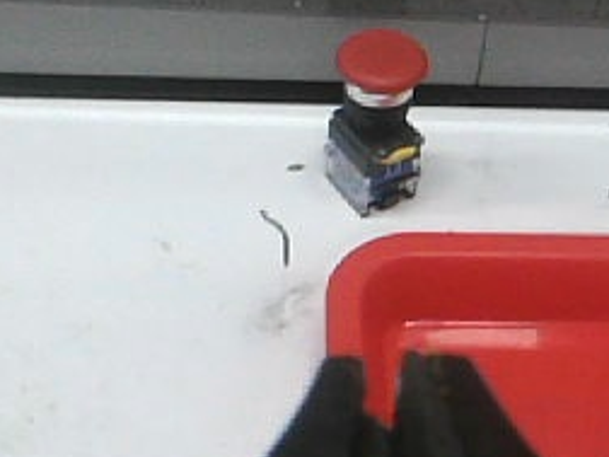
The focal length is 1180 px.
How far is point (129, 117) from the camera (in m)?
0.558
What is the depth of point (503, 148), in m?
0.563
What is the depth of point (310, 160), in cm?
54.6
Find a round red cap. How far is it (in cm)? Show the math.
Position in the image: (378, 59)
Edge pixels: (337, 61), (428, 61)
Apparent size = 428 - 337 = 91 px
Physical size ≈ 3.8 cm
Distance from the camera = focal length * physical size / apparent size = 1180 * 3.8 / 91 = 49.3 cm
